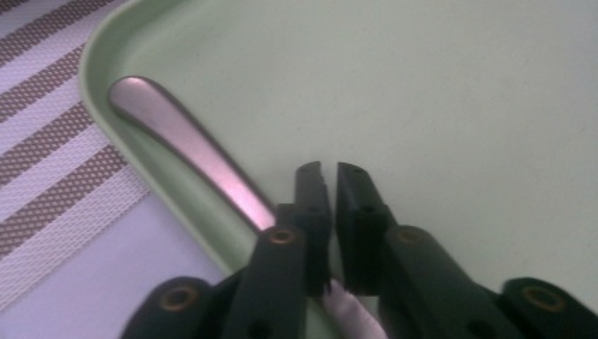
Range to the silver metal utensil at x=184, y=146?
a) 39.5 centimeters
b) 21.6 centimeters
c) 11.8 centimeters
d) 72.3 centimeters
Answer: c
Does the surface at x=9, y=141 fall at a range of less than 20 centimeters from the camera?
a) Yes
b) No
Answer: a
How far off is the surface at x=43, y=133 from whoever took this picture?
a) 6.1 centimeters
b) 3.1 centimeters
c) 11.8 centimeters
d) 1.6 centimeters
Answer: c
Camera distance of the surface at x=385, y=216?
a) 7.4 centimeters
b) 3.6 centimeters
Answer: a
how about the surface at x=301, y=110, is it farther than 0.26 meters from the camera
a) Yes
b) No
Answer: b
